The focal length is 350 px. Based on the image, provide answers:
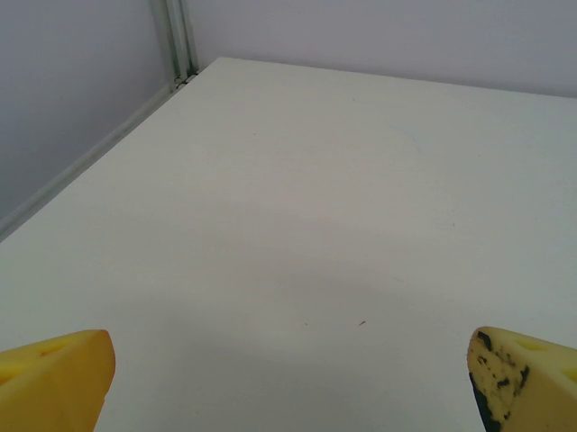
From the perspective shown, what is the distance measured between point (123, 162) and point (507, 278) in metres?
0.297

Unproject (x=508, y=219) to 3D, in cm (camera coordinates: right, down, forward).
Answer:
(15.7, 0.2, 24.8)

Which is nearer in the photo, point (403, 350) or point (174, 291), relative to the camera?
point (403, 350)

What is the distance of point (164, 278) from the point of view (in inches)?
8.38

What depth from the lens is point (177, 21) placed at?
44.1 cm

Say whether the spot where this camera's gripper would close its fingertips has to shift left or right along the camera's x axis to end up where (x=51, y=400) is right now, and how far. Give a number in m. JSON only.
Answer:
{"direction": "left", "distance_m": 0.050}

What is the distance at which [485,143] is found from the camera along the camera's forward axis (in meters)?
0.317

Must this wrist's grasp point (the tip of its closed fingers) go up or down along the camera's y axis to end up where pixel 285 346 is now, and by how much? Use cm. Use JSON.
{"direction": "down", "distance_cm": 3.2}

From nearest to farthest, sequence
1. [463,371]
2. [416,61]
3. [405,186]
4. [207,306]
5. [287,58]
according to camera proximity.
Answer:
[463,371] → [207,306] → [405,186] → [416,61] → [287,58]

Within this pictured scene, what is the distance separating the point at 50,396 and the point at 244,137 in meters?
0.279

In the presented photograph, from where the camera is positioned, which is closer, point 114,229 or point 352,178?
point 114,229

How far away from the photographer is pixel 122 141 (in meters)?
0.323

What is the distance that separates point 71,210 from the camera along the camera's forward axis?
10.13 inches

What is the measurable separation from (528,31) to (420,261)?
30.5 cm

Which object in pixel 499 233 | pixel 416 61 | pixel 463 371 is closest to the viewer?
pixel 463 371

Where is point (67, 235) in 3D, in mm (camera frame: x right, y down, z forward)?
(-149, 13, 239)

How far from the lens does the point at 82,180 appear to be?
11.13 inches

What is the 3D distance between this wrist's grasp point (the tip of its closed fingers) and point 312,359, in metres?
0.092

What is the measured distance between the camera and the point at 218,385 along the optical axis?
0.549 ft

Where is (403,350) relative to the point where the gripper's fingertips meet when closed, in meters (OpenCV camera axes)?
(0.058, 0.034, 0.086)

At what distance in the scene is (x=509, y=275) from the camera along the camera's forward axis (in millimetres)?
212

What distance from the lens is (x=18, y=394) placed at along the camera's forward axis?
0.210 feet

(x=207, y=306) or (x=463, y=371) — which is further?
(x=207, y=306)

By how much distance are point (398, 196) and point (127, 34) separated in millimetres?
355

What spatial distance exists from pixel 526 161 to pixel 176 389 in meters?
0.315

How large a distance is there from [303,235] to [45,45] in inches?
11.33

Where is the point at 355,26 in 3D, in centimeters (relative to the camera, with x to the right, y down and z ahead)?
(8.1, -21.8, 40.3)
